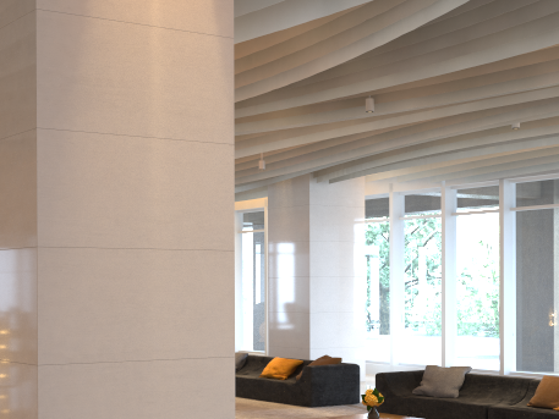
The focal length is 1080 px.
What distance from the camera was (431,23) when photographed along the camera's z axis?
30.0ft

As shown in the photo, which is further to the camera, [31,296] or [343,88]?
[343,88]

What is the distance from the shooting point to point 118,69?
600 cm

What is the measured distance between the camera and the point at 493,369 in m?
18.8

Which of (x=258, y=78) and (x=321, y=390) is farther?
(x=321, y=390)

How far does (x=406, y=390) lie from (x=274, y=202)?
22.1ft

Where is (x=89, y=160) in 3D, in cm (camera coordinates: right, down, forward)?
(-103, -26, 587)

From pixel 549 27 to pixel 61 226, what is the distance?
4.37 m

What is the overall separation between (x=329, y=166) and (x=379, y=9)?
993cm

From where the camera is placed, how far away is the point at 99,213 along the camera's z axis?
5876 millimetres

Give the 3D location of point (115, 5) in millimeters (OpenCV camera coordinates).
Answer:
(-902, -1116, 6022)

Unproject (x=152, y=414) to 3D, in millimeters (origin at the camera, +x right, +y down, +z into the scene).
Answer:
(-712, 1150, 5982)

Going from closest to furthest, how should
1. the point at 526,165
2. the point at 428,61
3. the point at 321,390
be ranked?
the point at 428,61, the point at 321,390, the point at 526,165

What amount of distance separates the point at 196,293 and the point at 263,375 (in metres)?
10.3

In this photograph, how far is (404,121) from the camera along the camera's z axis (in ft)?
40.5

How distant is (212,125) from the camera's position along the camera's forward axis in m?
6.34

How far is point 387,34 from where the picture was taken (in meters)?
8.31

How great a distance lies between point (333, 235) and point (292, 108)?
23.4 ft

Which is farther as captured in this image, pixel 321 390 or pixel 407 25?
pixel 321 390

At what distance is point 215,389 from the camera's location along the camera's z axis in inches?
246

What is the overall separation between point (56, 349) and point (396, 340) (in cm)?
1547

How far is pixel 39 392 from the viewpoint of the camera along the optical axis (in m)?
5.60

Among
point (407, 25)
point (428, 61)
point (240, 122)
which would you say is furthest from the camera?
point (240, 122)
